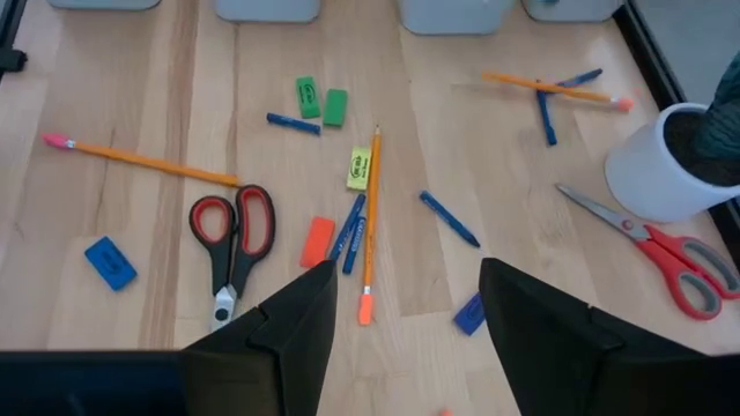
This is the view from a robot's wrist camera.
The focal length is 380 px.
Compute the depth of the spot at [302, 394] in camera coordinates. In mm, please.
72 millimeters.
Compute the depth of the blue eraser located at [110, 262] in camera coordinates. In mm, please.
312 millimeters.
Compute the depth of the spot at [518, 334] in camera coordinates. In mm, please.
83 millimeters.
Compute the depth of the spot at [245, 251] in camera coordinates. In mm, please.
326 millimeters.
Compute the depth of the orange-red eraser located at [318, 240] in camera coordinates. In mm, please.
338 millimeters.
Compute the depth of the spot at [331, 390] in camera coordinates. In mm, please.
297 millimeters.
